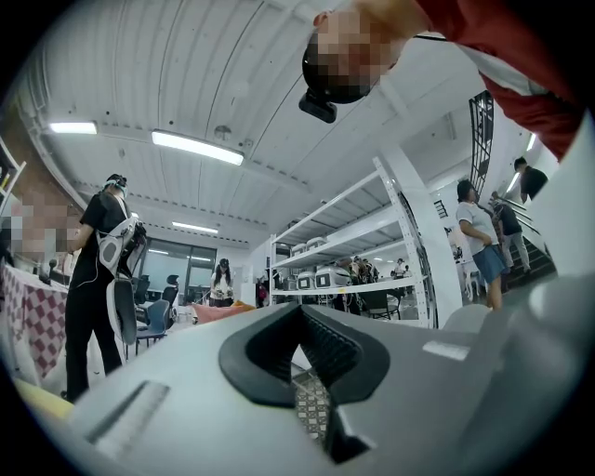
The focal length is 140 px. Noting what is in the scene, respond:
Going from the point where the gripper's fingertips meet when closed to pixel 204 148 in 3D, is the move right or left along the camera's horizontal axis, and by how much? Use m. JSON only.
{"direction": "left", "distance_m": 1.043}

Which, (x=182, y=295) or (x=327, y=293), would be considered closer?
(x=327, y=293)

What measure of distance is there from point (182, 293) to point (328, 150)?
5.535 meters

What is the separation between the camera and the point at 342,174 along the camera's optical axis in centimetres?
230.8

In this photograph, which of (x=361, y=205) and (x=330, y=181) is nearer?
(x=361, y=205)

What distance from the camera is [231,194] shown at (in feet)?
8.899

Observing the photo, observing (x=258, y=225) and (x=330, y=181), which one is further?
(x=258, y=225)

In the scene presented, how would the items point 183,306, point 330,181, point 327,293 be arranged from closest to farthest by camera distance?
point 327,293, point 330,181, point 183,306

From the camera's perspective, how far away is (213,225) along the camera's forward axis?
378.3 centimetres

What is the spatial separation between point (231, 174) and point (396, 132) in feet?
8.382

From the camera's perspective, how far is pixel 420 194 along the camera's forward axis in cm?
103.6

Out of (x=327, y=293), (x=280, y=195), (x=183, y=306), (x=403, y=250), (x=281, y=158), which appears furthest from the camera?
(x=403, y=250)

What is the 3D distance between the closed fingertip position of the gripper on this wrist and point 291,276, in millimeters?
2049

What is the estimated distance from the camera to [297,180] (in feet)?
8.026

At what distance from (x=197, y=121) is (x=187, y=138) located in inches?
15.17

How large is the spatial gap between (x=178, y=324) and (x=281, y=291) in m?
3.322

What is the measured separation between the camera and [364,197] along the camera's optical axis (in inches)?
50.68

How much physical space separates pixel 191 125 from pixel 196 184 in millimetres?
1244

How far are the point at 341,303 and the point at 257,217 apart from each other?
2.851 m

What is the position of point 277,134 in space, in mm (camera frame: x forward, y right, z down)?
(1599, -235, -1331)

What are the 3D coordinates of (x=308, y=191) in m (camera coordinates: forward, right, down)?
(2.554, 0.239, -0.836)

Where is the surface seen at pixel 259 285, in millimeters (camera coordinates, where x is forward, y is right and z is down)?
(4984, -1331, 1890)

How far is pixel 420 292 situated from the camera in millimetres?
608

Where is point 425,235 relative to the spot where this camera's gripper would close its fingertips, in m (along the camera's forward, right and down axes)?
(0.849, 1.117, -0.052)

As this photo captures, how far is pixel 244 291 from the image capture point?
4482mm

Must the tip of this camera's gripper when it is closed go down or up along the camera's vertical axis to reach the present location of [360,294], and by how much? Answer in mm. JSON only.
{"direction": "down", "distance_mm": 678}

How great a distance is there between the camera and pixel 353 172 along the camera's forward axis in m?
2.262
